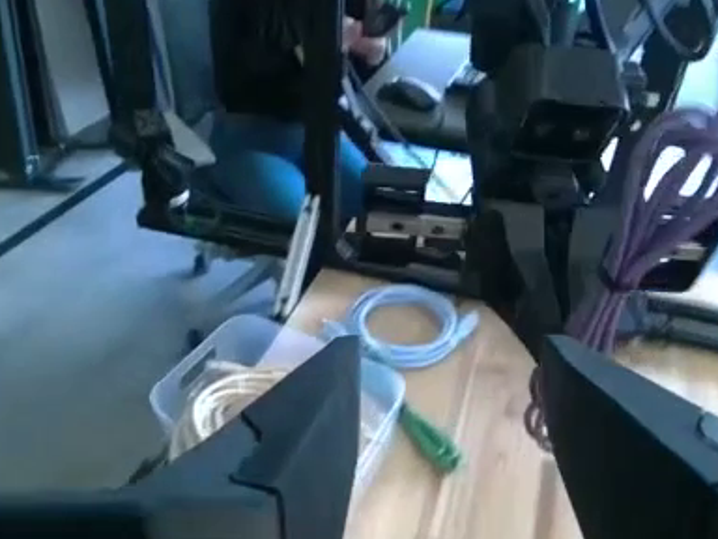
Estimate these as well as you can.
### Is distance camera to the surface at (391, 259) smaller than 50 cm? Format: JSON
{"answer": true}

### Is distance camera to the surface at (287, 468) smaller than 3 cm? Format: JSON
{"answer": false}

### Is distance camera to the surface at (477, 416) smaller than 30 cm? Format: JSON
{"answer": false}

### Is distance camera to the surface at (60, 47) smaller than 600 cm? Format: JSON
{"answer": true}

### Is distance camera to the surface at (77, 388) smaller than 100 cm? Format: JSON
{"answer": false}

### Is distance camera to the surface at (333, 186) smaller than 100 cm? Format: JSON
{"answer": true}

